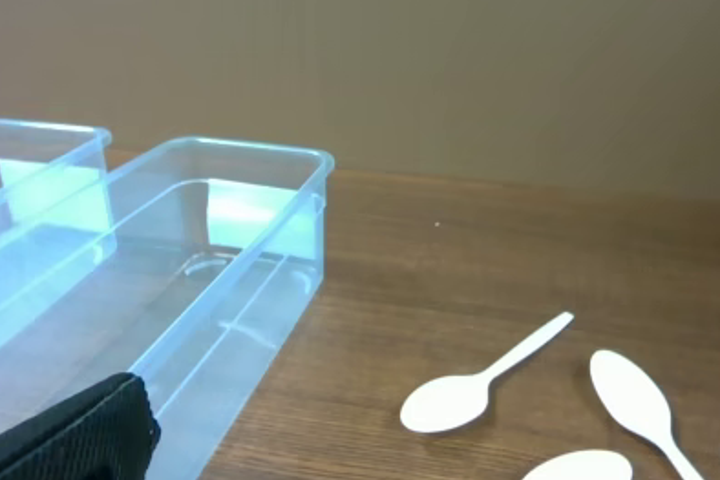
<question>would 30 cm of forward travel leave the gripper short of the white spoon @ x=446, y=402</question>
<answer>No.</answer>
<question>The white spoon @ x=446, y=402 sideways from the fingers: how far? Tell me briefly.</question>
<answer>Approximately 0.3 cm right.</answer>
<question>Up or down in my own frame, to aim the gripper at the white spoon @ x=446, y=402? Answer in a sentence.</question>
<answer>The gripper should go down.</answer>
